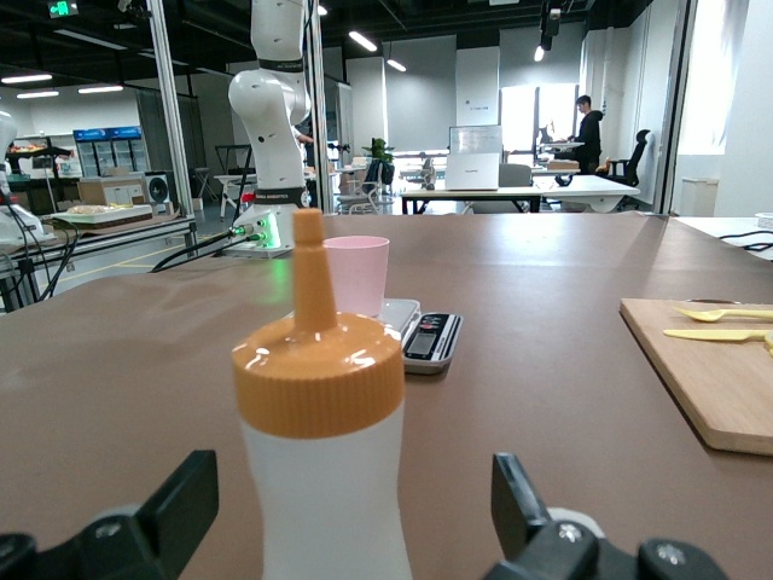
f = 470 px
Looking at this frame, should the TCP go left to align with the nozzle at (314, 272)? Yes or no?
Yes
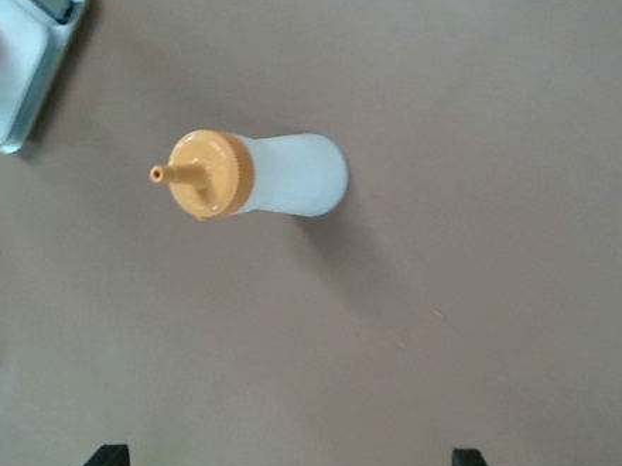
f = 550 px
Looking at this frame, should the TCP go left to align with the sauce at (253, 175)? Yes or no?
Yes
